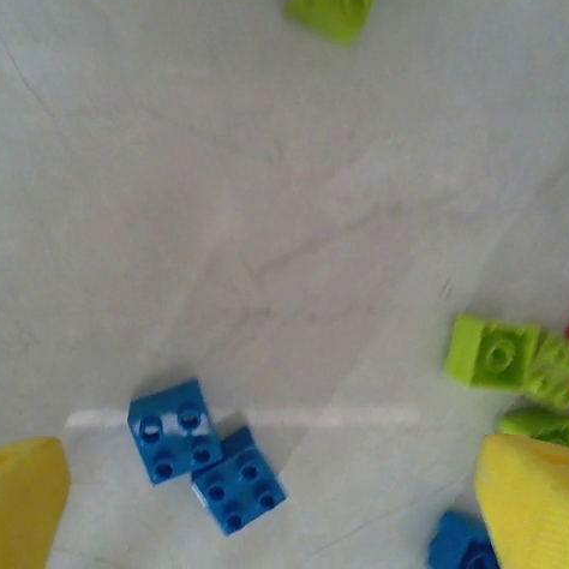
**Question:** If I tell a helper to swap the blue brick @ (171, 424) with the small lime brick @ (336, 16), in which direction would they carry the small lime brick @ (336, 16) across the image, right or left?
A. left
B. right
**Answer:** A. left

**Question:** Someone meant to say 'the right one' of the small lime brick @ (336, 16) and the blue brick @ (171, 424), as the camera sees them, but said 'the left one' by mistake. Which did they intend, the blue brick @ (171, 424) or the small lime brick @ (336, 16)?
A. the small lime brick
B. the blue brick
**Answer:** A. the small lime brick

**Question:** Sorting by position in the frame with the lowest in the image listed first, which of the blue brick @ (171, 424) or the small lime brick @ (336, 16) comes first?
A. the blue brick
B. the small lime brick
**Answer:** A. the blue brick

